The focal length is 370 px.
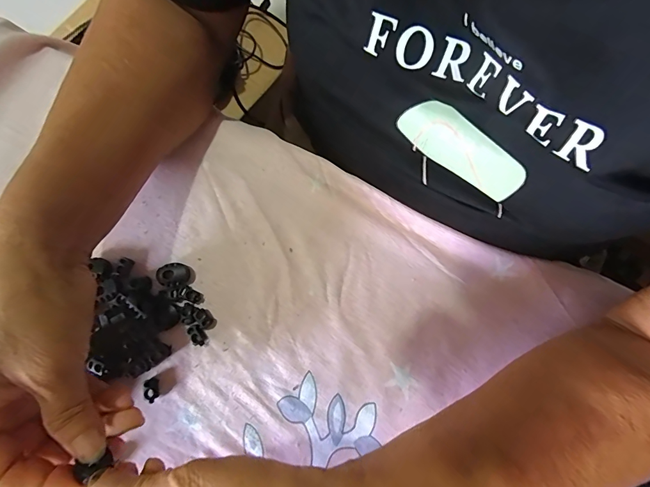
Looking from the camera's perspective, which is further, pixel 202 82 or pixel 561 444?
pixel 202 82

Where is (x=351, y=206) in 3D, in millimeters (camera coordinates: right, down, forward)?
(21, -29, 292)

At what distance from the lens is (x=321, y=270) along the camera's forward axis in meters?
0.282

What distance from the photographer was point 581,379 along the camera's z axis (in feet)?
0.648

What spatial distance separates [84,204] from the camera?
222 mm

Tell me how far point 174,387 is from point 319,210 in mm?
167

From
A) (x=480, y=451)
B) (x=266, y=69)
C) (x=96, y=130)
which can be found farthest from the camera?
(x=266, y=69)

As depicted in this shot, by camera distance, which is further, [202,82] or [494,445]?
[202,82]

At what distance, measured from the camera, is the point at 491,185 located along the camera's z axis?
220 millimetres

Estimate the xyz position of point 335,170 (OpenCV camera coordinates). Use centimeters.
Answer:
(0.8, -5.8, 29.5)

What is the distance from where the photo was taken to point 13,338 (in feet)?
0.587

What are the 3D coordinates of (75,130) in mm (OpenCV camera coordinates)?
(-150, -68, 222)

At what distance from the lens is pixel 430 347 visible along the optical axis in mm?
273

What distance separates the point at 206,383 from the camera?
0.265 m

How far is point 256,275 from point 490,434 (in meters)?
0.181

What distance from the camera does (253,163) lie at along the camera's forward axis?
0.976 ft

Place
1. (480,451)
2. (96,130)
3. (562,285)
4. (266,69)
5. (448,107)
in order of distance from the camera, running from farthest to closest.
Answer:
(266,69)
(562,285)
(96,130)
(448,107)
(480,451)

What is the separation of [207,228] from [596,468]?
10.78 inches

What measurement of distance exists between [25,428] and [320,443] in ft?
0.572

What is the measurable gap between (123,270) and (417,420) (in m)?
0.239

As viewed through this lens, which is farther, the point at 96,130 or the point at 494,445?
the point at 96,130

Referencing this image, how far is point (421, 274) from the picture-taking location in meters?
0.282

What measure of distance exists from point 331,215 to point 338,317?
8.0 cm
